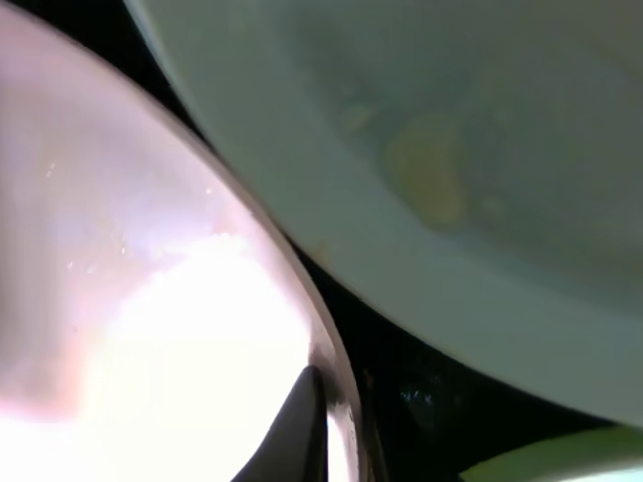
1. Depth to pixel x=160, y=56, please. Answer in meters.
0.074 meters
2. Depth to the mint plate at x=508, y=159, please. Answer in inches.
2.9 inches
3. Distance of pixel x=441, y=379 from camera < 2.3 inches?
No
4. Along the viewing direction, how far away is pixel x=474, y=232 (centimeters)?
7.9 centimeters
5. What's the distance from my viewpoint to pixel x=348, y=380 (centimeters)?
8.8 centimeters
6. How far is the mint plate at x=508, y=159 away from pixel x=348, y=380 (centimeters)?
5.2 centimeters
